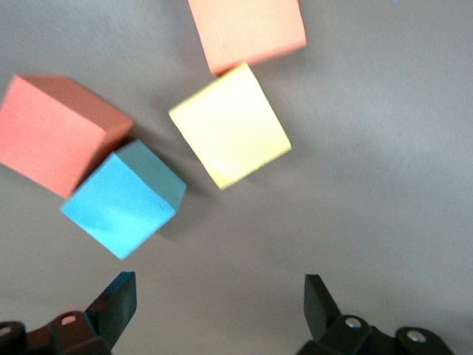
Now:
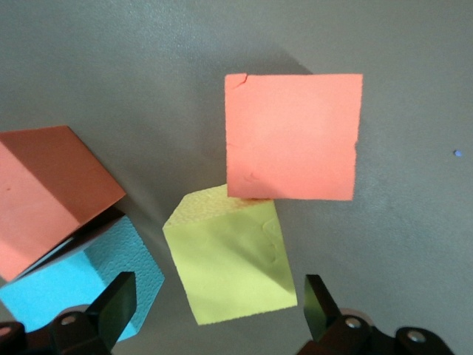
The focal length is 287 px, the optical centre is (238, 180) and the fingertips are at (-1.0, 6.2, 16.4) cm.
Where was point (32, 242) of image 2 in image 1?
[74, 160]
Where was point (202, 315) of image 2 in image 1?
[220, 175]
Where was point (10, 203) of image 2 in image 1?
[48, 130]
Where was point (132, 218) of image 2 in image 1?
[144, 141]
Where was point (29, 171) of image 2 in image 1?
[54, 99]
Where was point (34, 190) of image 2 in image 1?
[62, 114]
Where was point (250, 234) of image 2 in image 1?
[238, 96]
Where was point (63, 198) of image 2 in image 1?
[86, 117]
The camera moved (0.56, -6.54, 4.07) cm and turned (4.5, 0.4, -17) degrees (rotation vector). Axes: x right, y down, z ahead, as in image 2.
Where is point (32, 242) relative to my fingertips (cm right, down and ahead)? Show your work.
Match in image 1: (74, 160)
Lens distortion: small
With the camera's turn undone = (74, 160) rotated by (-4.5, -0.4, 17) degrees = (82, 135)
Disparity in y = 135 - 242 = -107 px
Pixels from centre = 135 - 180 = -45 px
Depth = (focal length * move down - pixels from centre * move ahead) / disparity = (287 * (-6.54) - (-45) * 4.07) / (-107) = (-1876.98 - (-183.15)) / (-107) = -1693.83 / (-107) = 15.8 cm
Right of the camera ~ -11.5 cm
Down from the camera ~ 3.5 cm
From the fingertips = (right, down, depth) - fingertips = (-11.5, 3.5, 15.8) - (-1.0, 6.2, 16.4) = (-10.5, -2.7, -0.6) cm
Would closing now pinch that exact spot? no
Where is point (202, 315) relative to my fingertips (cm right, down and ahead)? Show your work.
Match in image 1: (220, 175)
Lens distortion: small
With the camera's turn undone = (220, 175) rotated by (-4.5, -0.4, 17) degrees = (217, 192)
Disparity in y = 192 - 315 = -123 px
Pixels from centre = 192 - 180 = 12 px
Depth = (focal length * move down - pixels from centre * move ahead) / disparity = (287 * (-6.54) - 12 * 4.07) / (-123) = (-1876.98 - 48.84) / (-123) = -1925.82 / (-123) = 15.7 cm
Right of the camera = (x - centre x) * depth / focal length = (202 - 238) * 15.7 / 287 = -2.0 cm
Down from the camera = (y - centre y) * depth / focal length = (315 - 180) * 15.7 / 287 = 7.4 cm
From the fingertips = (right, down, depth) - fingertips = (-2.0, 7.4, 15.7) - (-1.0, 6.2, 16.4) = (-1.0, 1.2, -0.7) cm
Would closing now pinch that exact spot? maybe
